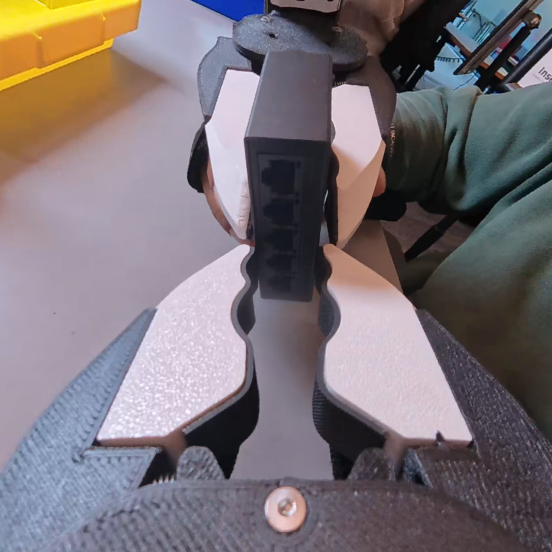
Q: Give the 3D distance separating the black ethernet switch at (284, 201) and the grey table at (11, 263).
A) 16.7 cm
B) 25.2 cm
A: A
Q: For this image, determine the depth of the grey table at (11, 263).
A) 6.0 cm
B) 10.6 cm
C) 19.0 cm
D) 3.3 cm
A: C
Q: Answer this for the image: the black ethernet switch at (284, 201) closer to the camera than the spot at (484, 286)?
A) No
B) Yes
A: B
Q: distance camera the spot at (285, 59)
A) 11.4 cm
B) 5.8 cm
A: A
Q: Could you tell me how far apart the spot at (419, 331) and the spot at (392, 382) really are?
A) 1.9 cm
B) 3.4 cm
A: A
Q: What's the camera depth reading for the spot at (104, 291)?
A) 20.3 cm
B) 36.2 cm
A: A
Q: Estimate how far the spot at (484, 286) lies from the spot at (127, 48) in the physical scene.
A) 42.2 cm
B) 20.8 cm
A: A
